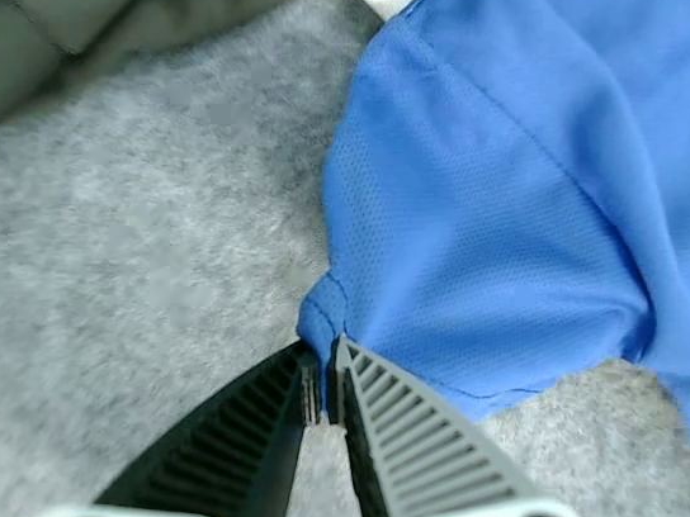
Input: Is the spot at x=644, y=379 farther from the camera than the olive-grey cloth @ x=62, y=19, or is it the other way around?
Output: spot at x=644, y=379
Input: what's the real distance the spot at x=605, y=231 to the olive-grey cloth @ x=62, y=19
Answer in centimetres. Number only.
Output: 15.7
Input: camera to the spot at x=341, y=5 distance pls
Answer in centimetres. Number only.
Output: 16.1
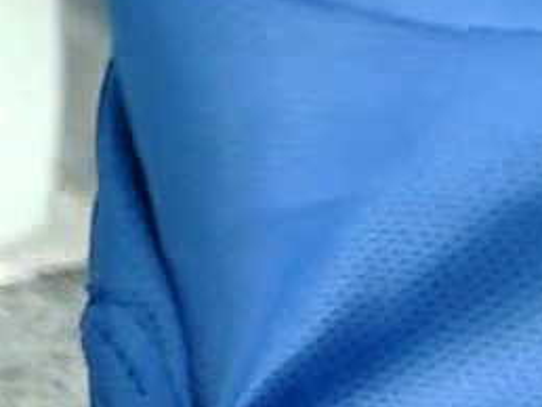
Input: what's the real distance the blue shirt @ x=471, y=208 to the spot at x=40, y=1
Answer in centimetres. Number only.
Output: 5.9
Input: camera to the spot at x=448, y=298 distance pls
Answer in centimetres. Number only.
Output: 12.6
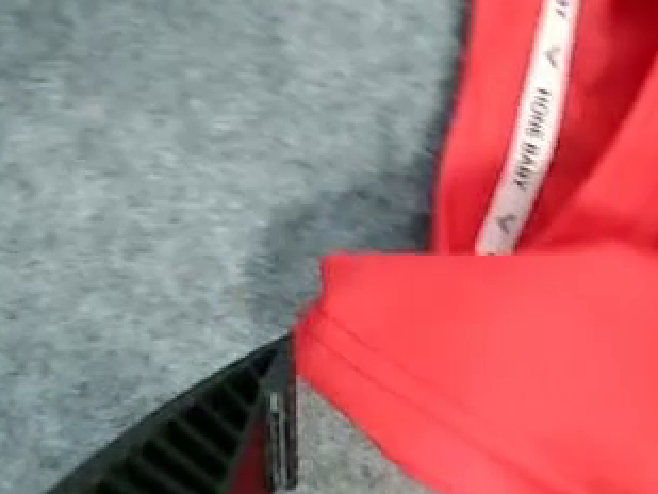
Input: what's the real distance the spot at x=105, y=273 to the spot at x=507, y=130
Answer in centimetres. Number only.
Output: 10.8
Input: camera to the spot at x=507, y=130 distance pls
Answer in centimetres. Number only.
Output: 24.4
